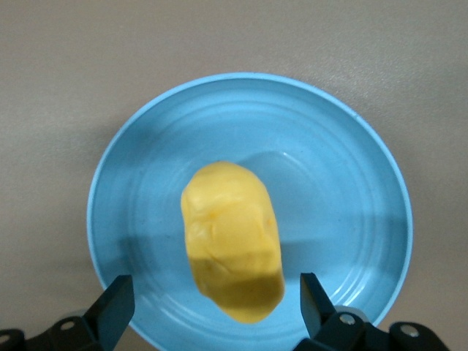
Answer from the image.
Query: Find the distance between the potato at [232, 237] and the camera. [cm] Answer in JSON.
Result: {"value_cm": 13.8}
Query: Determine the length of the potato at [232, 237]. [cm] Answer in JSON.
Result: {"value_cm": 8.8}
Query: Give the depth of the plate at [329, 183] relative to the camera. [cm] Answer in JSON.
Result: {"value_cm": 17.9}
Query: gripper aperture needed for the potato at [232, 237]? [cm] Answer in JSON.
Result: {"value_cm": 4.8}
